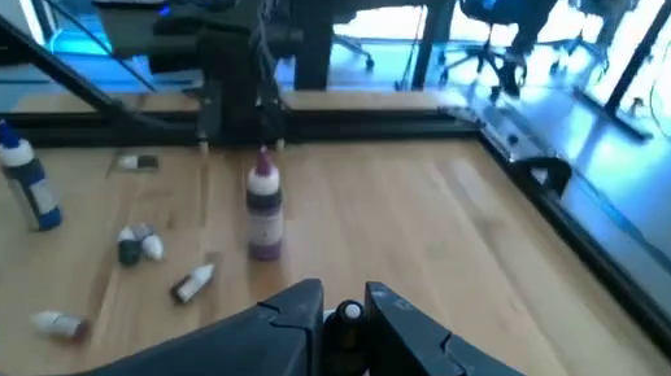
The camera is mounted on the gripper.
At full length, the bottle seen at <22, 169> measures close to 11.3 centimeters.
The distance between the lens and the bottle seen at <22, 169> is 40.6 centimeters.
